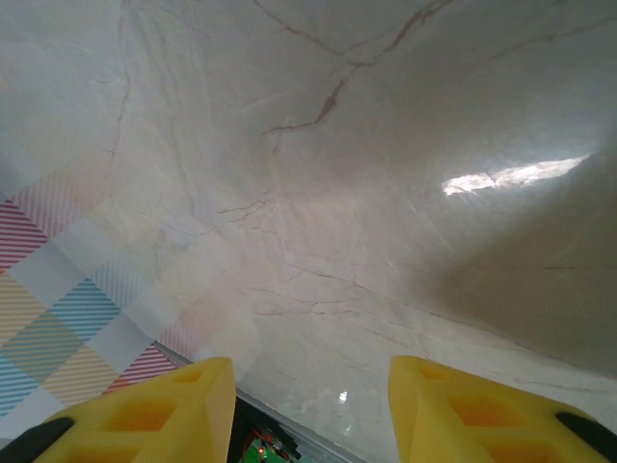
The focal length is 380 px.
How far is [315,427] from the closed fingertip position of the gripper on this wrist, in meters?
0.242

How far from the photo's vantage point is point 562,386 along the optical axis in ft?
0.282

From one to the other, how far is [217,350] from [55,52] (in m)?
0.261

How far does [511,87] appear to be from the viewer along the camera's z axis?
0.051 meters

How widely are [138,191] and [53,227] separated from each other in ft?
1.238

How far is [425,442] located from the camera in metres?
0.066

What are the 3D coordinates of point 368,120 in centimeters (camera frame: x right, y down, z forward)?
(1.2, -2.1, 6.9)

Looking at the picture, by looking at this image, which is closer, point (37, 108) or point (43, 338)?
point (37, 108)

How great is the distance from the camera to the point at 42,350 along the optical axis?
0.620 meters

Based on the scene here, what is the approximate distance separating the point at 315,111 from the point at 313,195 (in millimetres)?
24

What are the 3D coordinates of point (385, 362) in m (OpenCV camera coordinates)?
(0.029, 0.047, 0.136)

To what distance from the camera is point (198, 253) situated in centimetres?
18.3

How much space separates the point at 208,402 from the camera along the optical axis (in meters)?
0.072

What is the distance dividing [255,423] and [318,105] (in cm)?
47.2

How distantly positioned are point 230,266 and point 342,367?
6.7 cm

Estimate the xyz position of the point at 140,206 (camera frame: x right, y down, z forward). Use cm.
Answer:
(-8.3, -1.3, 19.1)

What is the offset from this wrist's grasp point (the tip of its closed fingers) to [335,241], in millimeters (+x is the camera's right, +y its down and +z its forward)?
(7, -33, 10)

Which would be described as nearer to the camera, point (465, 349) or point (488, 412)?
point (488, 412)

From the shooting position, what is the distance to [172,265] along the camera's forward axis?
0.232 m

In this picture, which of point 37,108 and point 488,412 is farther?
point 37,108

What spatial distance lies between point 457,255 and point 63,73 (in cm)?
15.0

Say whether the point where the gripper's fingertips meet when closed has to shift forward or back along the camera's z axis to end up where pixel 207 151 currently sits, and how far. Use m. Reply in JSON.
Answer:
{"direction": "forward", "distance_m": 0.020}

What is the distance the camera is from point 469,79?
54mm

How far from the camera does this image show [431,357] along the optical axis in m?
0.114

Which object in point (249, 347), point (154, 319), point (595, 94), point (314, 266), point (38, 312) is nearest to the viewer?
point (595, 94)

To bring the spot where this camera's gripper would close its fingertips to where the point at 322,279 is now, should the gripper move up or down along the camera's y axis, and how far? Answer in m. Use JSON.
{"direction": "up", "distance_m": 0.020}

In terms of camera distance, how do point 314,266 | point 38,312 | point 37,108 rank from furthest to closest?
point 38,312 > point 37,108 > point 314,266
